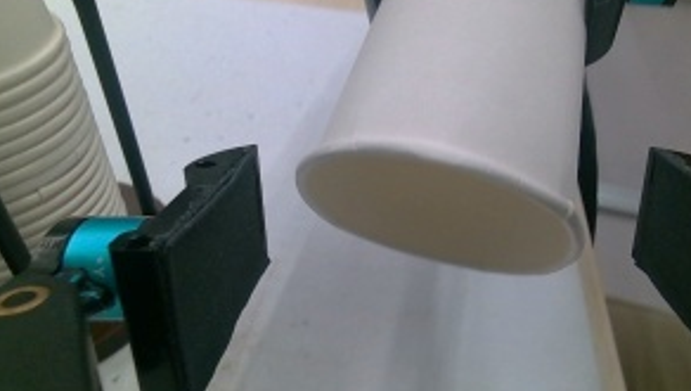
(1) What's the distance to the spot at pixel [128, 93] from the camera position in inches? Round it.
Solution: Somewhere near 14 inches.
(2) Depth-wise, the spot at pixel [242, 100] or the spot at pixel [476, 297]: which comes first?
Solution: The spot at pixel [476, 297] is the nearer one.
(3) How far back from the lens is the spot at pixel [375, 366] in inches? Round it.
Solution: Close to 8 inches.
